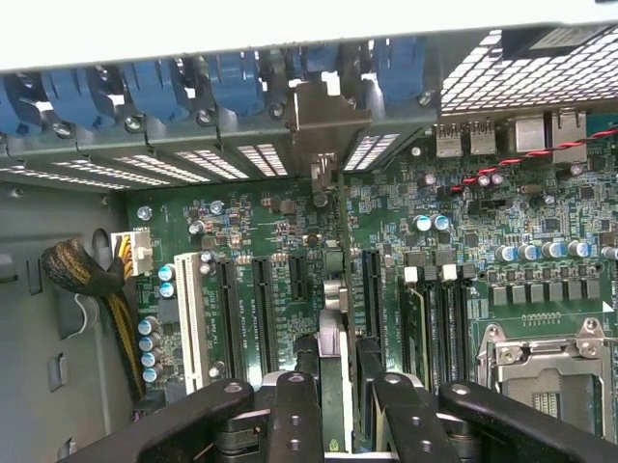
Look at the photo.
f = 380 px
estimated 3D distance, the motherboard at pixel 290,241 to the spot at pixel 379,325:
7 cm
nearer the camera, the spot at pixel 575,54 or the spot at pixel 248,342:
The spot at pixel 575,54
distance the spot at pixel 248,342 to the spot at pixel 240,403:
12 cm
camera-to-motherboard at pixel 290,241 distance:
22 cm
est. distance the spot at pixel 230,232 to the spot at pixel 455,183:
13 cm
